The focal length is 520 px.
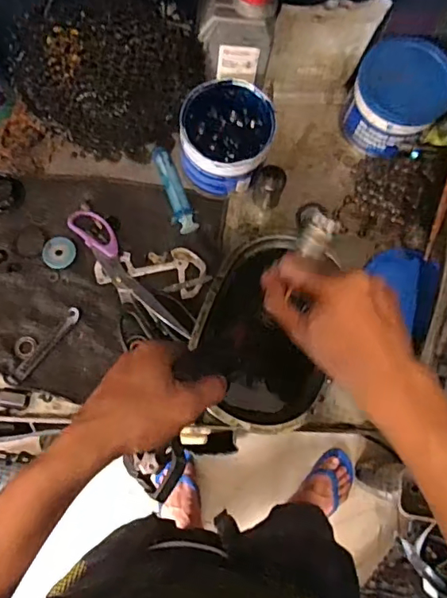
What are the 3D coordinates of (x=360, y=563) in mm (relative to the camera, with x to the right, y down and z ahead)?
(341, 662, 1322)

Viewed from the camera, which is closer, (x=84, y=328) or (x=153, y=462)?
(x=153, y=462)

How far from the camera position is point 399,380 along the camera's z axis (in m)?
0.40

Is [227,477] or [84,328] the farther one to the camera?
[227,477]

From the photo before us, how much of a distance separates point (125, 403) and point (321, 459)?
1.10 metres

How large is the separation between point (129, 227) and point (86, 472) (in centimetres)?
31.8

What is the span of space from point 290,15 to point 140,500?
105.0 centimetres

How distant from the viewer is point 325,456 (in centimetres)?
136.9

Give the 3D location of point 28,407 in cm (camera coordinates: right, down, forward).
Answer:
(-20.6, 11.5, 53.9)

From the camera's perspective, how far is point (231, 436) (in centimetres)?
115.1

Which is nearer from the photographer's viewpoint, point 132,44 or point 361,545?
point 132,44

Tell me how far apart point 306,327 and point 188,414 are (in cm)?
12.0

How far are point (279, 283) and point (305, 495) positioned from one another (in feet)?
3.39

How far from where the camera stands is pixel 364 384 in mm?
411

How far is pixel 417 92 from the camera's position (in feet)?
1.89

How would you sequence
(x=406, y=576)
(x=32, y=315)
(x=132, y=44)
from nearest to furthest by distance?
(x=132, y=44), (x=32, y=315), (x=406, y=576)

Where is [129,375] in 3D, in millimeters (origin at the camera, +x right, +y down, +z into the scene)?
(-71, 57, 385)

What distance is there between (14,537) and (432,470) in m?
0.30

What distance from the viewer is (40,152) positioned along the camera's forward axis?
61.7 centimetres

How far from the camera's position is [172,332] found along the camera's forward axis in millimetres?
564

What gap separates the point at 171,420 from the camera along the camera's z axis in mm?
383

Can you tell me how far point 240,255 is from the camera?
583mm

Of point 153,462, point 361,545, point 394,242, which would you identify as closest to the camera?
point 153,462
